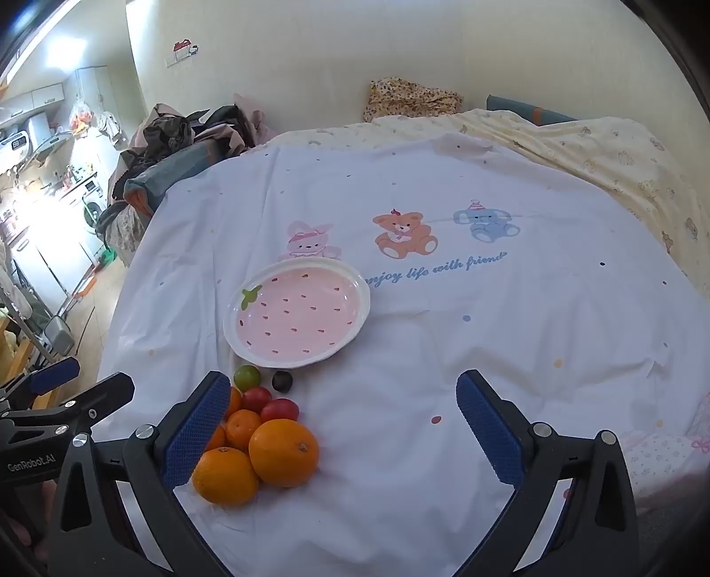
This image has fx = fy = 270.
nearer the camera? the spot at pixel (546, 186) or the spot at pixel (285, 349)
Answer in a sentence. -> Of the spot at pixel (546, 186) and the spot at pixel (285, 349), nearest the camera position is the spot at pixel (285, 349).
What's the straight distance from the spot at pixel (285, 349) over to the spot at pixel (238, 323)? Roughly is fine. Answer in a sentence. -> In the real scene, the spot at pixel (285, 349) and the spot at pixel (238, 323) are separated by 0.08 m, point to point.
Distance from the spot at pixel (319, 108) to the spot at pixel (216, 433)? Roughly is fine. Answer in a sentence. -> Measured in 3D, the distance from the spot at pixel (216, 433) to the spot at pixel (319, 108) is 1.68 m.
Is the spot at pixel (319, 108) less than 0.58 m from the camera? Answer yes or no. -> No.
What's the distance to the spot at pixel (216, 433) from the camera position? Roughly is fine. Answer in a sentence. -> The depth of the spot at pixel (216, 433) is 0.23 m.
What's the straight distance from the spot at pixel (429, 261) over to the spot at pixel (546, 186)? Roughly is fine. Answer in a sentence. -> From the spot at pixel (429, 261) to the spot at pixel (546, 186) it is 0.46 m.
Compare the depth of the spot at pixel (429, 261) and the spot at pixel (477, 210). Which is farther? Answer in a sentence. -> Looking at the spot at pixel (429, 261) and the spot at pixel (477, 210), the one further back is the spot at pixel (477, 210).
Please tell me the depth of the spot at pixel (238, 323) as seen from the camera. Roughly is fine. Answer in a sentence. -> The distance from the camera to the spot at pixel (238, 323) is 0.35 m.
